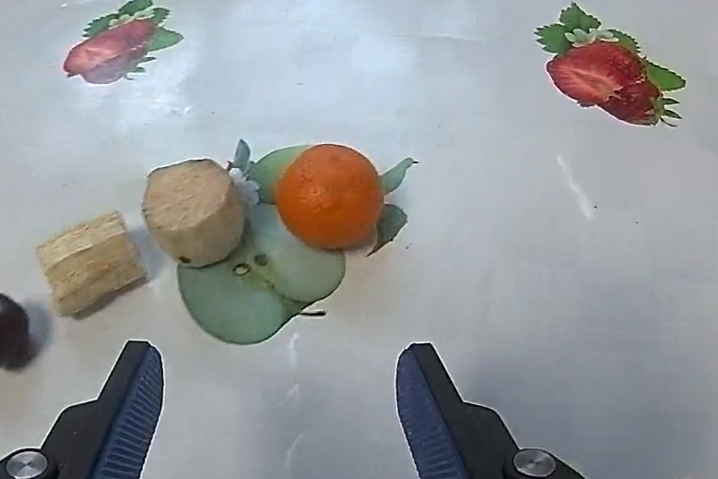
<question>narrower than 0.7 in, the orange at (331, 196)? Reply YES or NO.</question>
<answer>NO</answer>
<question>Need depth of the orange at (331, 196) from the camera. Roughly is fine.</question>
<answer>I'd estimate 7 in.</answer>
